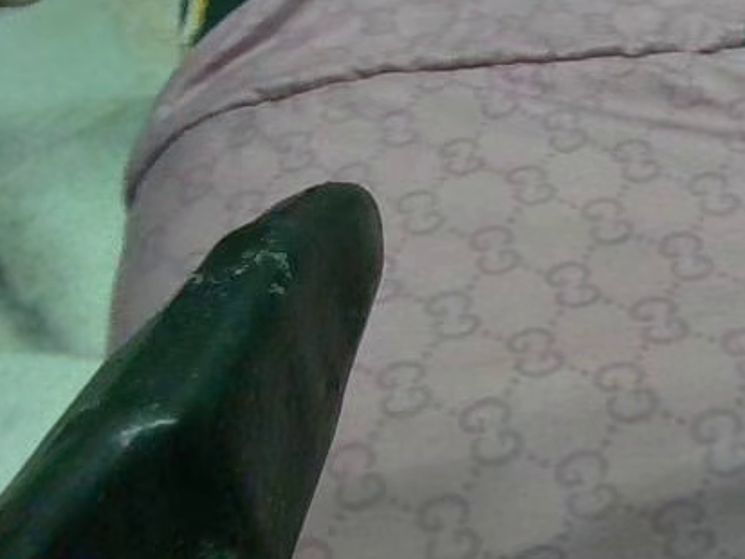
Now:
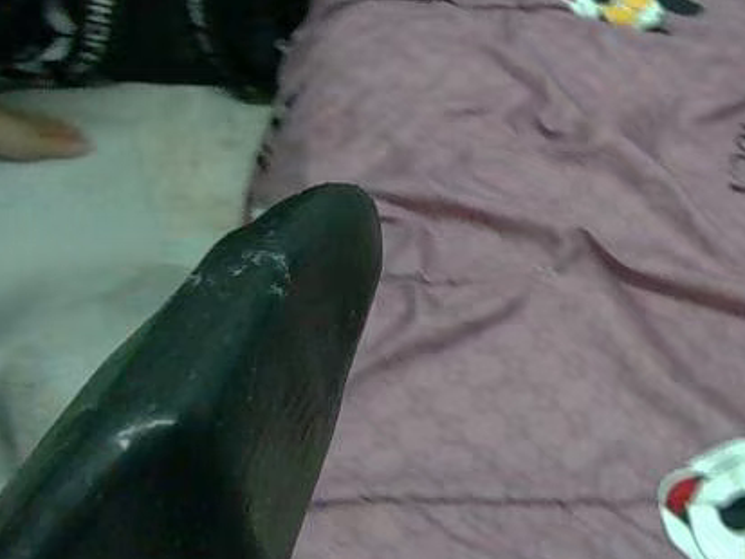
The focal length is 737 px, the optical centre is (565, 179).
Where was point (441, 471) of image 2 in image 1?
[461, 33]
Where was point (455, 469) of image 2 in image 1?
[480, 31]
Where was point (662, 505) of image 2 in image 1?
out of view
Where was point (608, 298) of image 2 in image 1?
out of view
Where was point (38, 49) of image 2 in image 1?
out of view
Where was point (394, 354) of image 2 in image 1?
out of view
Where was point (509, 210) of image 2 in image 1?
out of view
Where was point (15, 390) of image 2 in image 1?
[0, 231]
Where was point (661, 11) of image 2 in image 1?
out of view
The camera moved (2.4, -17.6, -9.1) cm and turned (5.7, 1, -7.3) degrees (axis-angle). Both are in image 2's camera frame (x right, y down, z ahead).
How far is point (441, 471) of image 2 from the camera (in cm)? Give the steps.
In image 1: (461, 33)
Lens distortion: small
Corrected for the turn = (461, 33) rotated by (-5.7, -1, 7.3) degrees = (464, 95)
Disparity in y = 95 − 471 = -376 px
Pixels from centre = 95 − 179 = -84 px
Depth = (focal length × move down − pixels from centre × move ahead) ÷ disparity = (737 × (-17.6) − (-84) × (-9.1)) ÷ (-376) = (-12971.2 − 764.4) ÷ (-376) = -13735.6 ÷ (-376) = 36.5 cm
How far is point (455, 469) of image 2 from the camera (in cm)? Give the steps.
In image 1: (480, 31)
Lens distortion: small
Corrected for the turn = (480, 31) rotated by (-5.7, -1, 7.3) degrees = (483, 95)
Disparity in y = 95 − 469 = -374 px
Pixels from centre = 95 − 179 = -84 px
Depth = (focal length × move down − pixels from centre × move ahead) ÷ disparity = (737 × (-17.6) − (-84) × (-9.1)) ÷ (-374) = (-12971.2 − 764.4) ÷ (-374) = -13735.6 ÷ (-374) = 36.7 cm
